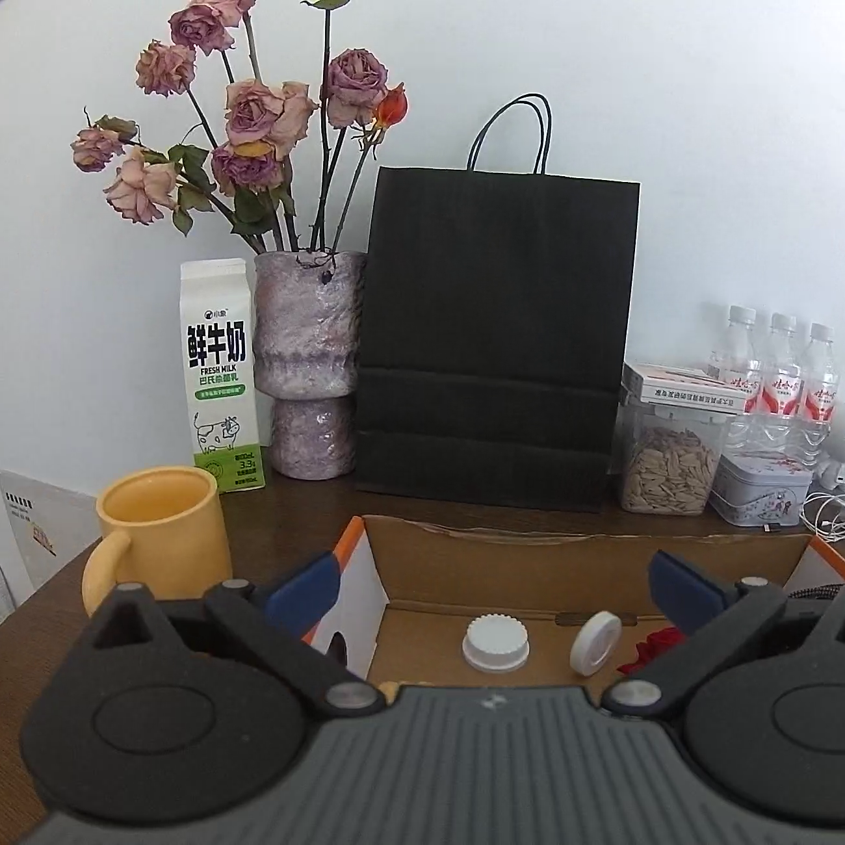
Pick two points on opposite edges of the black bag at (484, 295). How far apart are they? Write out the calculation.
True span ≈ 24.9 cm
Opposite edges: (364, 284), (628, 310)
Span in the image = √((628 - 364)² + (310 - 284)²) = 265 px
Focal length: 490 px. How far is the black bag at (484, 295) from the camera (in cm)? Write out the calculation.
Depth = focal length × true span / span in the image = 490 × 24.9 / 265 = 46.0 cm
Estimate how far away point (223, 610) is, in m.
0.078
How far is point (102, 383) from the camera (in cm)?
58.7
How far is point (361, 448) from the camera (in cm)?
48.4
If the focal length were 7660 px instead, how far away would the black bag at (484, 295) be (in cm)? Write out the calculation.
Depth = focal length × true span / span in the image = 7660 × 24.9 / 265 = 719.8 cm
